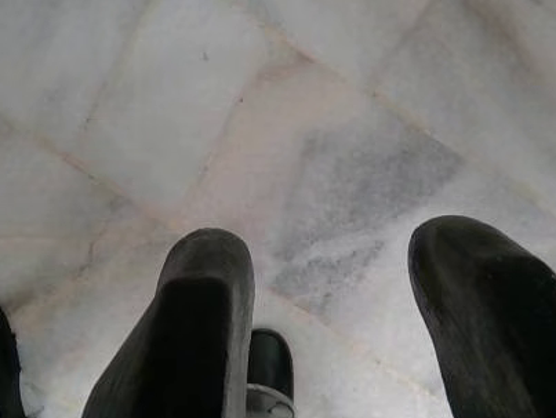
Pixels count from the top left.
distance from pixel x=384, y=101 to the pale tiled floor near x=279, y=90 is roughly 120 millimetres
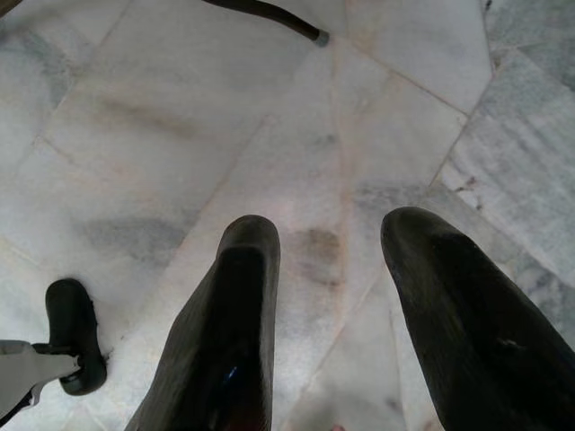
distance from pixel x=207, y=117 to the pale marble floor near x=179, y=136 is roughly 58 millimetres
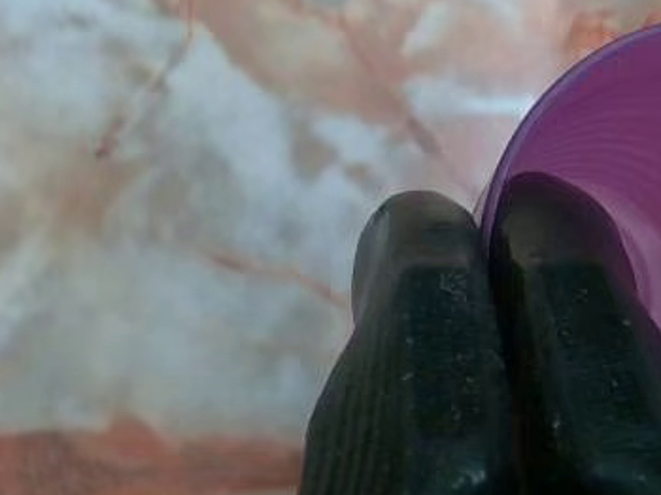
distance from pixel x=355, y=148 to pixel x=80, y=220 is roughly 71 millimetres
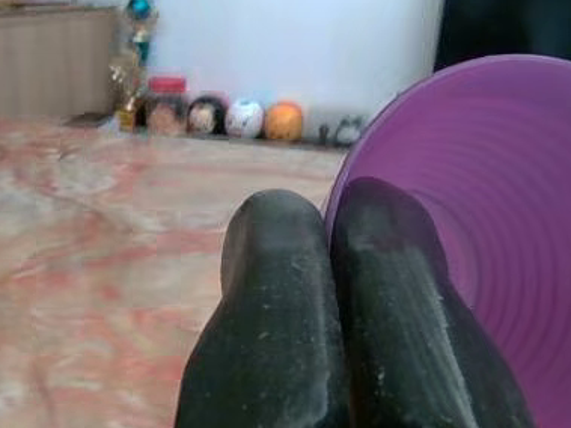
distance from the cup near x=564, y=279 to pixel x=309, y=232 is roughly 82 millimetres
